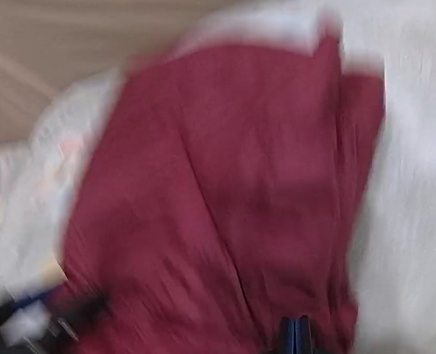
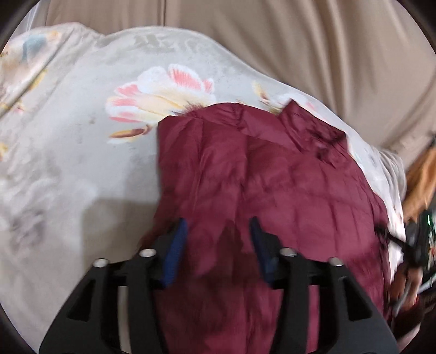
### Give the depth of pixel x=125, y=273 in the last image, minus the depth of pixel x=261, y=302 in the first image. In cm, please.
-9.7 centimetres

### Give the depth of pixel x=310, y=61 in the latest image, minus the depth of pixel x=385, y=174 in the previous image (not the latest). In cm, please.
10.9 centimetres

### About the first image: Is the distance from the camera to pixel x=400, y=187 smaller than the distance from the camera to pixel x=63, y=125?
yes

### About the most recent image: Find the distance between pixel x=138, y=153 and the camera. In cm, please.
18.5 centimetres

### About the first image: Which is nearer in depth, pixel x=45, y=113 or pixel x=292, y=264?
pixel x=292, y=264

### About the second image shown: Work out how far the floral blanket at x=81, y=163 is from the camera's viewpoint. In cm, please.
14.8 centimetres

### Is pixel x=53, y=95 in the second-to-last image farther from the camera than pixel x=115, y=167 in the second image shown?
yes

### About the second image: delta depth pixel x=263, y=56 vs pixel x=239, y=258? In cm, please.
21.3 centimetres

